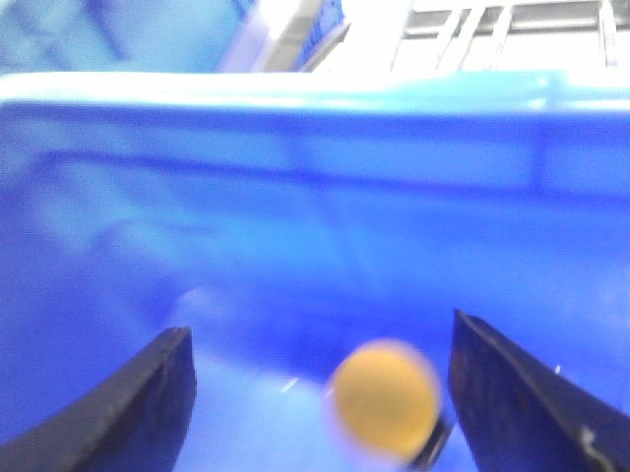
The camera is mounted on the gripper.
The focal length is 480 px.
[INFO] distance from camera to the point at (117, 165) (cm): 22.5
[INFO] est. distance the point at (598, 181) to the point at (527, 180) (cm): 1.9
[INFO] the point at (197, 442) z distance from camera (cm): 25.4
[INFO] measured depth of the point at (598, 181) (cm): 14.0
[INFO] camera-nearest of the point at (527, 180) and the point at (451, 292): point at (527, 180)
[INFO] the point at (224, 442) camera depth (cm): 25.0
